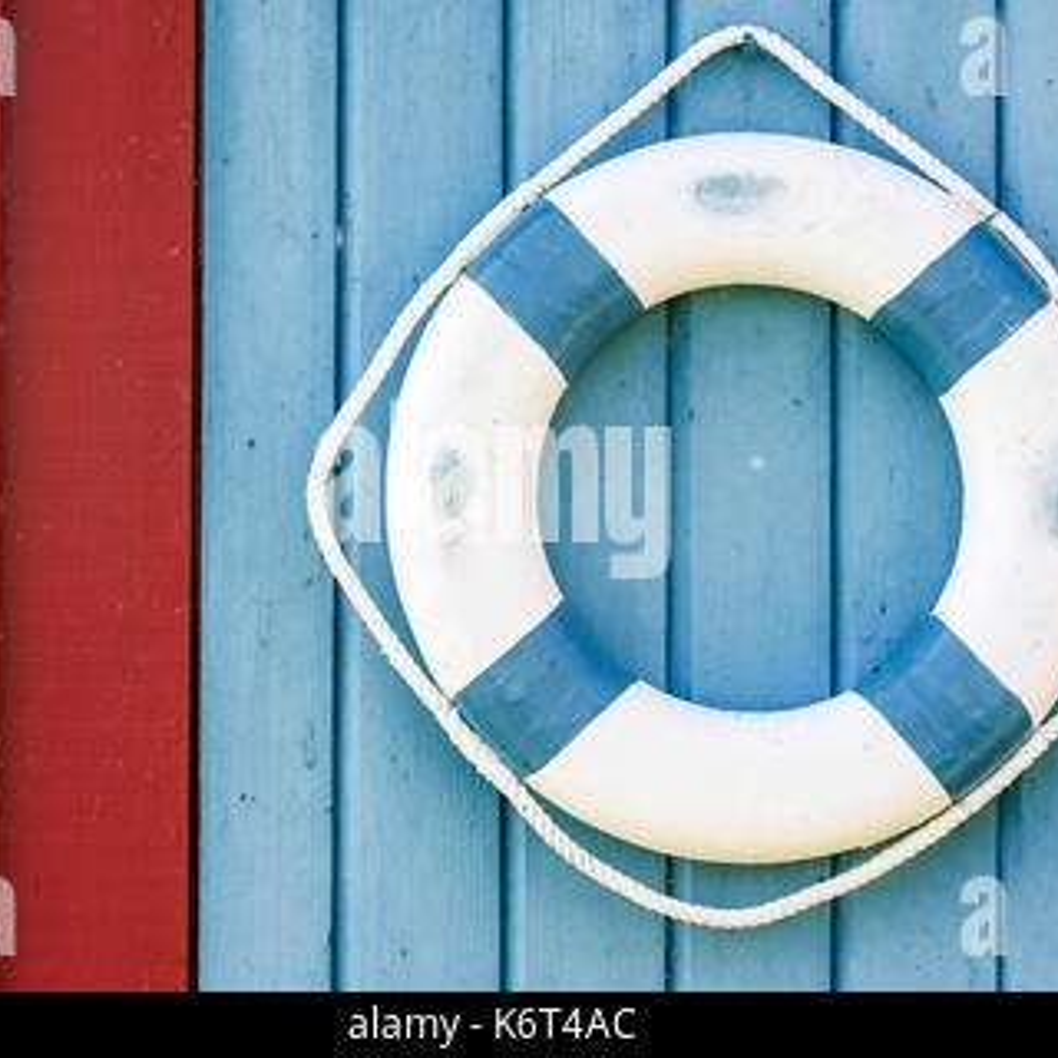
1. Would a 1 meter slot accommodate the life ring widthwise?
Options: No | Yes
Yes
